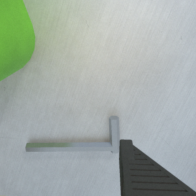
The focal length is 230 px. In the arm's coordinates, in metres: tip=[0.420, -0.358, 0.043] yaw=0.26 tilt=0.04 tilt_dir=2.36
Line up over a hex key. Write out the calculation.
Hex key: at (83, 145)
Spot straight below the gripper: (70, 118)
Error right in the image ≈ 0.010 m
Error up in the image ≈ -0.018 m
Image right, in the arm's axes = (cos(yaw), sin(yaw)) = (cos(0.26), sin(0.26)) = (0.966, 0.257)
Image up, in the arm's axes = (-sin(yaw), cos(yaw)) = (-0.257, 0.966)
Move = error right · image right + error up · image up = 0.010 · (0.966, 0.257) + (-0.018) · (-0.257, 0.966) = (0.014, -0.015) m
Goal = tip + move = (0.420, -0.358) + (0.014, -0.015) = (0.434, -0.373) m
Distance to move = √(0.014² + (-0.015)²) = 0.021 m
Lined up before the move (within 0.02 m)? 0.021 ≥ 0.02, so no
